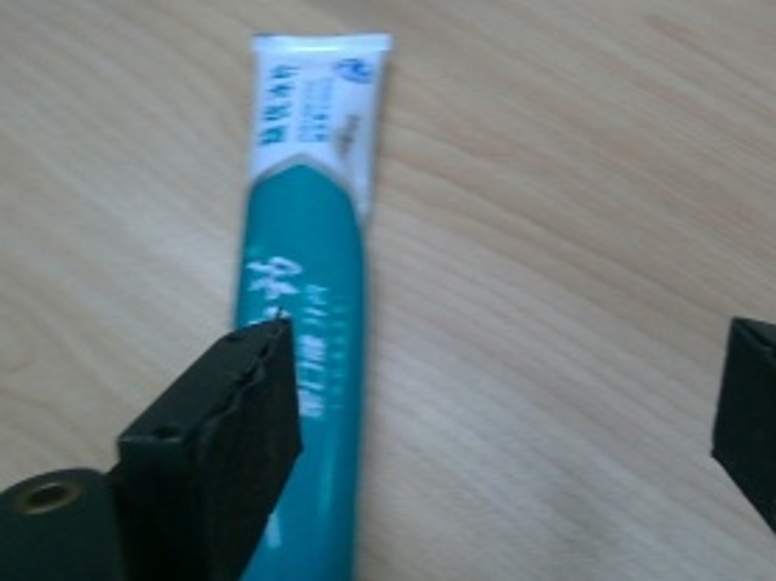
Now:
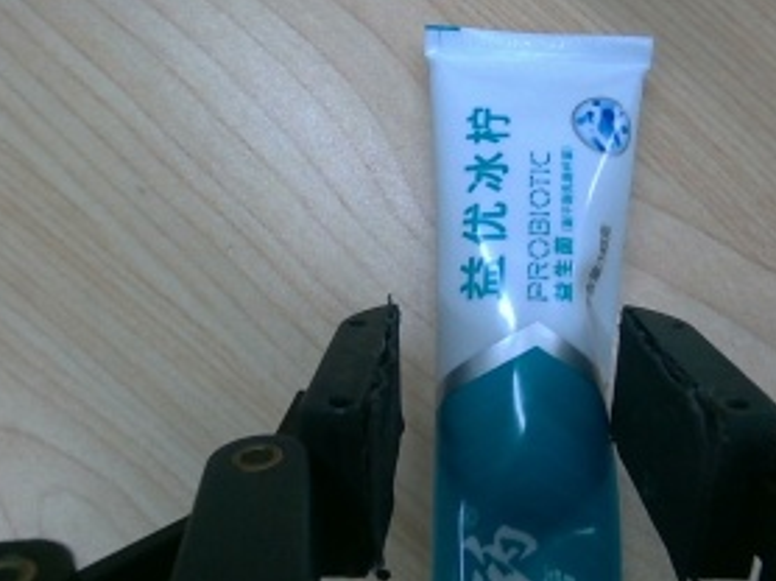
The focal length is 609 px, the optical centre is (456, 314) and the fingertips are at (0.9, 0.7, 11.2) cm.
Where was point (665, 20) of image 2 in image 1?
[406, 36]
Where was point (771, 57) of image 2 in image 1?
[471, 50]
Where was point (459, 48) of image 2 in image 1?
[273, 46]
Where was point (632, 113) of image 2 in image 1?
[375, 67]
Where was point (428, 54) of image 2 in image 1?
[255, 49]
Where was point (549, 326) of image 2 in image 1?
[310, 153]
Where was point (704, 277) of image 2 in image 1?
[435, 160]
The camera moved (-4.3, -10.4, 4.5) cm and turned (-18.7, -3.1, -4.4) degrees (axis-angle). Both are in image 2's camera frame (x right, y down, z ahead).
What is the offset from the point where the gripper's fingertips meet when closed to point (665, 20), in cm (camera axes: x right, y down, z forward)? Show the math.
Same point in image 1: (406, 36)
Lens distortion: small
Without the rotation = (406, 36) rotated by (18.7, 3.1, 4.4) degrees = (467, -260)
Parallax in y = -260 - 20 = -280 px
Pixels from centre = -260 - 314 = -574 px
Depth = (focal length * move down - pixels from centre * move ahead) / parallax = (609 * (-10.4) - (-574) * 4.5) / (-280) = (-6333.6 - (-2583)) / (-280) = -3750.6 / (-280) = 13.4 cm
Right of the camera = (x - centre x) * depth / focal length = (665 - 456) * 13.4 / 609 = 4.6 cm
Down from the camera = (y - centre y) * depth / focal length = (20 - 314) * 13.4 / 609 = -6.5 cm
Offset = (right, down, depth) - fingertips = (4.6, -6.5, 13.4) - (0.9, 0.7, 11.2) = (3.7, -7.2, 2.2) cm
Would the fingertips close on that exact spot? no
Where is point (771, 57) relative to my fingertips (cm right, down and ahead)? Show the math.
Same point in image 1: (471, 50)
Lens distortion: small
Without the rotation = (471, 50) rotated by (18.7, 3.1, 4.4) degrees = (546, -235)
Parallax in y = -235 - 57 = -292 px
Pixels from centre = -235 - 314 = -549 px
Depth = (focal length * move down - pixels from centre * move ahead) / parallax = (609 * (-10.4) - (-549) * 4.5) / (-292) = (-6333.6 - (-2470.5)) / (-292) = -3863.1 / (-292) = 13.2 cm
Right of the camera = (x - centre x) * depth / focal length = (771 - 456) * 13.2 / 609 = 6.8 cm
Down from the camera = (y - centre y) * depth / focal length = (57 - 314) * 13.2 / 609 = -5.6 cm
Offset = (right, down, depth) - fingertips = (6.8, -5.6, 13.2) - (0.9, 0.7, 11.2) = (5.9, -6.3, 2.0) cm
Would the fingertips close on that exact spot? no
